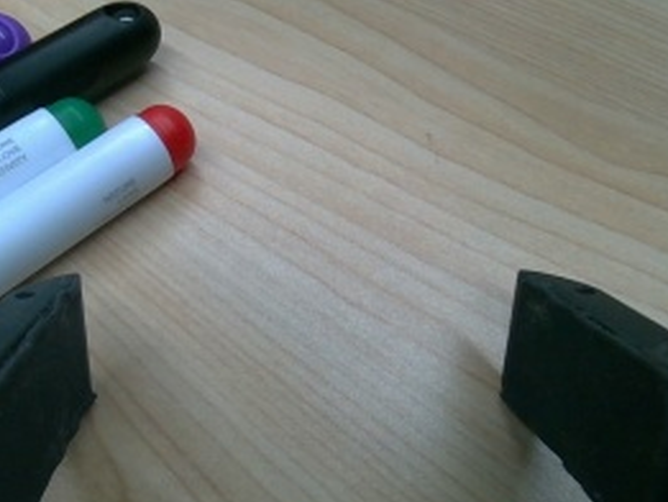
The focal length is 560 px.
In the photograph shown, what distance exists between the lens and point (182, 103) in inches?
5.28

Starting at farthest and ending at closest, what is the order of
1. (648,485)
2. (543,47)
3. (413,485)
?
(543,47) → (413,485) → (648,485)

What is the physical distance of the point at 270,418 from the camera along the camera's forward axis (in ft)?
0.32

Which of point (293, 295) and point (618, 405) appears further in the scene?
point (293, 295)

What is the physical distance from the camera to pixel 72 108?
0.362 ft

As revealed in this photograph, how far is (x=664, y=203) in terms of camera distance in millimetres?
135

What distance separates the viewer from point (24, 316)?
0.07 m

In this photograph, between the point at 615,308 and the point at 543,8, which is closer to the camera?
the point at 615,308

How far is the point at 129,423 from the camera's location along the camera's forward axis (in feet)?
0.31

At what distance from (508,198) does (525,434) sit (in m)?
0.05

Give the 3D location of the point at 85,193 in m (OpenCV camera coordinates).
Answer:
(-0.048, -0.011, 0.102)

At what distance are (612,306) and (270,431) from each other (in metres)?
0.06

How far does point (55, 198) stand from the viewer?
3.92 inches

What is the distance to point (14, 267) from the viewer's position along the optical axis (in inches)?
3.83

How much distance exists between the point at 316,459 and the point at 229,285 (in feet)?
0.12

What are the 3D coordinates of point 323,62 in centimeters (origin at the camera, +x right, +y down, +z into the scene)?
(-0.3, -4.9, 14.7)

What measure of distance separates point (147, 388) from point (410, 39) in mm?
113

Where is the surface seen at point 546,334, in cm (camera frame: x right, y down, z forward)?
(2.9, 1.2, 8.3)

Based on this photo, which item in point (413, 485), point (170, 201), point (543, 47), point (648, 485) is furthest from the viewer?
point (543, 47)

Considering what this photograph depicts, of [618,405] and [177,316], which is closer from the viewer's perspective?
[618,405]

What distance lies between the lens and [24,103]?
112 mm
